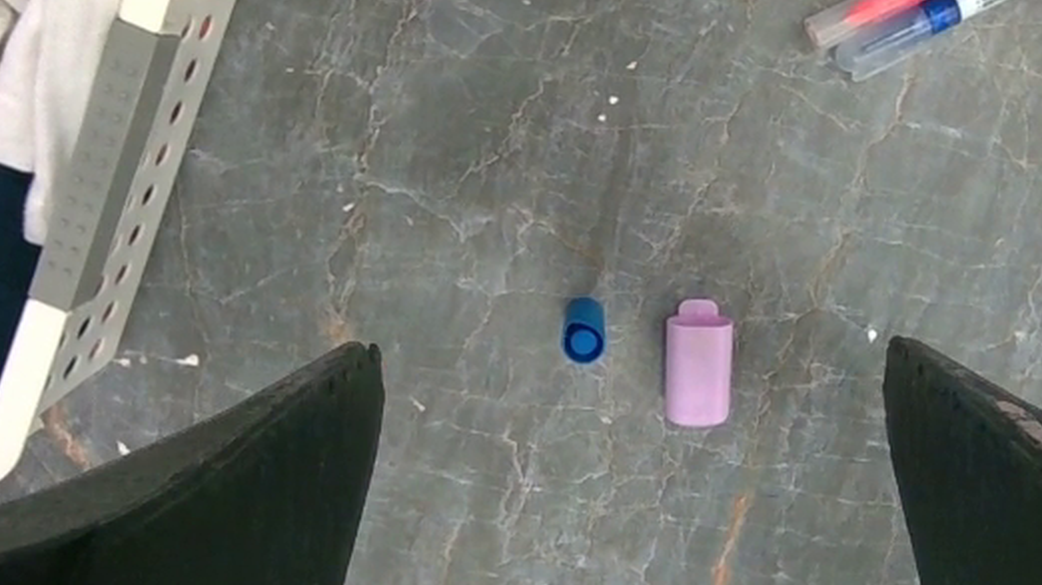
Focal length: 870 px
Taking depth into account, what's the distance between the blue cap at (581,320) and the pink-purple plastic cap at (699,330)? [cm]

4cm

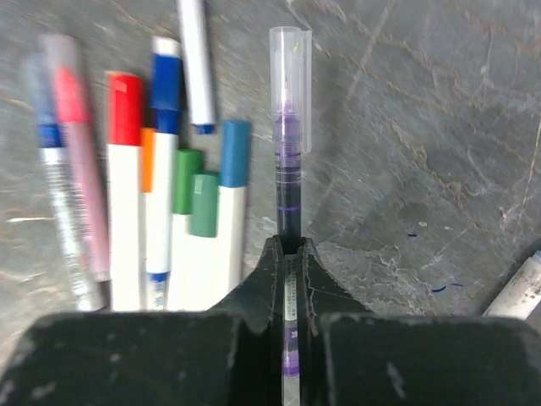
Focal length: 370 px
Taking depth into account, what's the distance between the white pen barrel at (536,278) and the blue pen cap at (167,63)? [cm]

19cm

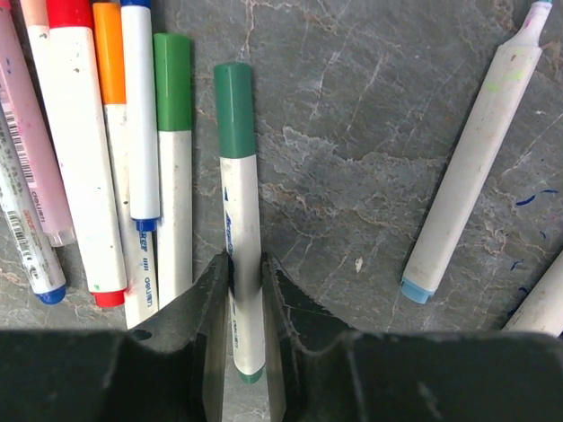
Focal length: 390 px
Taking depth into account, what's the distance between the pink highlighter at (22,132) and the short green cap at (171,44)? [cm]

6cm

